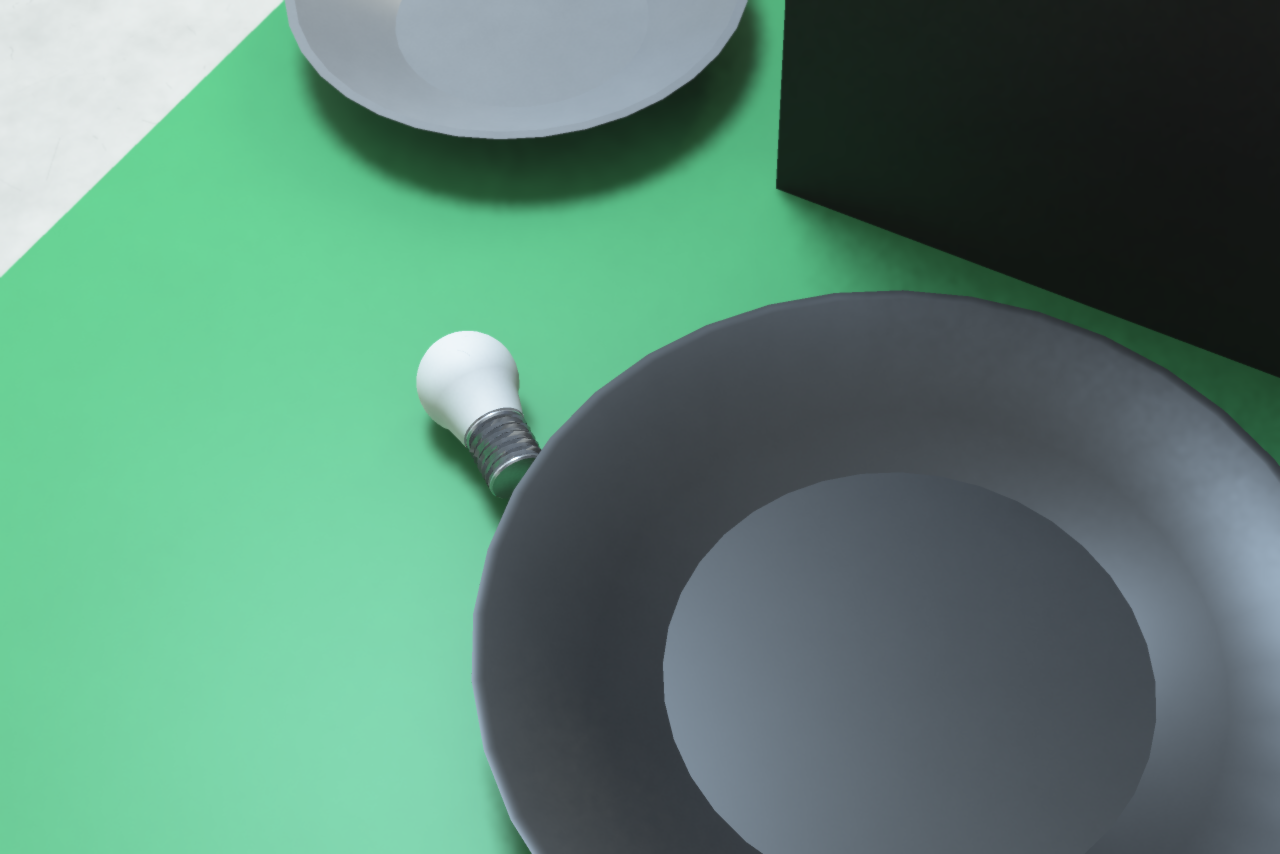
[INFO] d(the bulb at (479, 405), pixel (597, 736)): 95 millimetres
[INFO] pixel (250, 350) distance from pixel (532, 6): 155 millimetres
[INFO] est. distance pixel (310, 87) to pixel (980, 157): 213 millimetres
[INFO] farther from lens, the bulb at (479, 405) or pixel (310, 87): Pixel (310, 87)
